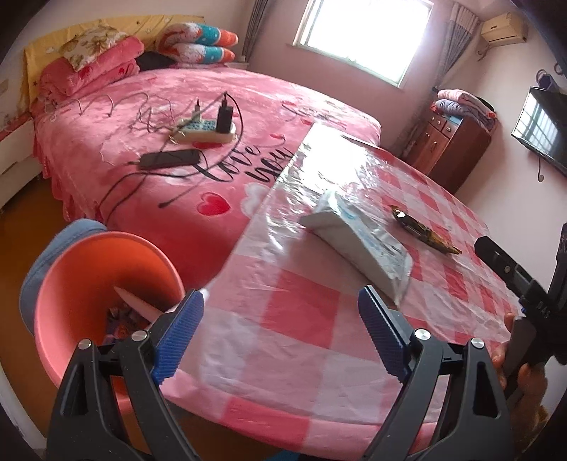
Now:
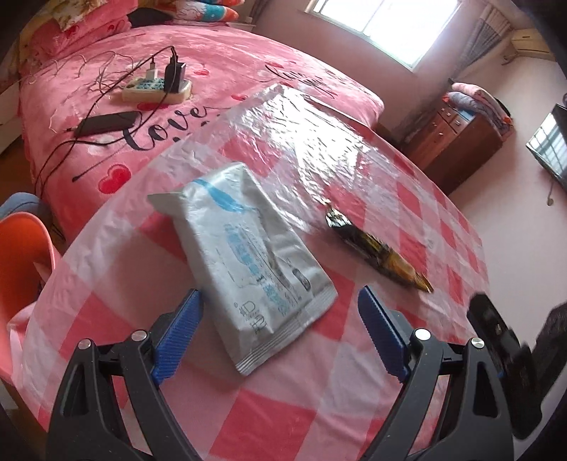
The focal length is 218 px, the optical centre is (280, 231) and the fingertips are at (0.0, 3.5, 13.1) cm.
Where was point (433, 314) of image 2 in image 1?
[465, 270]
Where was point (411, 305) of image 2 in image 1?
[449, 263]
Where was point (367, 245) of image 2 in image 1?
[418, 227]
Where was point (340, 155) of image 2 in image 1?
[380, 176]
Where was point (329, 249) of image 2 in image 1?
[399, 233]
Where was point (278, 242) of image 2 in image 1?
[377, 233]
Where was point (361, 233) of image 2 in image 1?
[413, 220]
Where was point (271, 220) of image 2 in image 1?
[368, 221]
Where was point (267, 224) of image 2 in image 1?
[368, 224]
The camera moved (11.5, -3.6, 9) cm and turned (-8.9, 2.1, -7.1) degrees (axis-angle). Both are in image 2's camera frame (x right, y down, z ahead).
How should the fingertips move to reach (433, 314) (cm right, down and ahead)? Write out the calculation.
Match in image 1: (465, 270)
Lens distortion: too large to triangulate
Depth ≈ 19.7 cm
Right of the camera ≈ 18.2 cm
Down from the camera ≈ 9.8 cm
From the fingertips = (right, down, depth) - fingertips = (18.2, 9.8, 19.7) - (0.0, 3.5, 13.1) = (18.2, 6.3, 6.6) cm
Between the fingers? no
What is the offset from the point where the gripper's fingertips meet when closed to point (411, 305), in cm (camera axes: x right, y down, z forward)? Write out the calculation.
Match in image 1: (449, 263)
Lens distortion: too large to triangulate
Depth ≈ 19.0 cm
Right of the camera ≈ 13.8 cm
Down from the camera ≈ 7.8 cm
From the fingertips = (right, down, depth) - fingertips = (13.8, 7.8, 19.0) - (0.0, 3.5, 13.1) = (13.8, 4.3, 5.9) cm
Between the fingers? no
